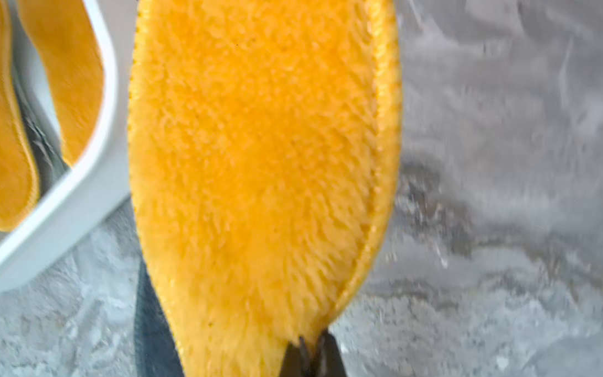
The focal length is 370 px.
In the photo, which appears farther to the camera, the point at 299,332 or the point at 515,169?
the point at 515,169

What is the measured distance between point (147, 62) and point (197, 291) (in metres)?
0.081

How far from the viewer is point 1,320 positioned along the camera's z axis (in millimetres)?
343

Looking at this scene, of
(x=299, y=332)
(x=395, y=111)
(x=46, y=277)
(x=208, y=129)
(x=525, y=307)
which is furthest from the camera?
(x=46, y=277)

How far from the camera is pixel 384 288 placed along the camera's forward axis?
7.92 inches

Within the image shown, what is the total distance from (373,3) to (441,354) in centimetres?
17.0

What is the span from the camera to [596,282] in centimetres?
16.1

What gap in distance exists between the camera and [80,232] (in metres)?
0.274

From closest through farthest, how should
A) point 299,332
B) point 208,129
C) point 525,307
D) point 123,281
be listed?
1. point 299,332
2. point 208,129
3. point 525,307
4. point 123,281

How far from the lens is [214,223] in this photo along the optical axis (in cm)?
12.2

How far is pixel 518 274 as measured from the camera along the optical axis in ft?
0.572

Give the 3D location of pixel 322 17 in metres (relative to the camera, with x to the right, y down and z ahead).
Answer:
(0.005, -0.039, 0.088)

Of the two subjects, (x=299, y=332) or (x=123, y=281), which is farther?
(x=123, y=281)

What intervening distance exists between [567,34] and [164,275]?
0.654ft

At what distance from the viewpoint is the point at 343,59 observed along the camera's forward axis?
0.277 feet

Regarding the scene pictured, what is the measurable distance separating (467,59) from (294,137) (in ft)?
0.429

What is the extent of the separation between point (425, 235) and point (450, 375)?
0.062m

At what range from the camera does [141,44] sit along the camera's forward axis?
142 mm

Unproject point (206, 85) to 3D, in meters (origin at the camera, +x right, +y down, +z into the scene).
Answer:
(-0.032, -0.033, 0.123)

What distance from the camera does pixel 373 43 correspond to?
0.241 ft

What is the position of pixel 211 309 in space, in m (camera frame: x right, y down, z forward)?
(-0.028, 0.034, 0.120)
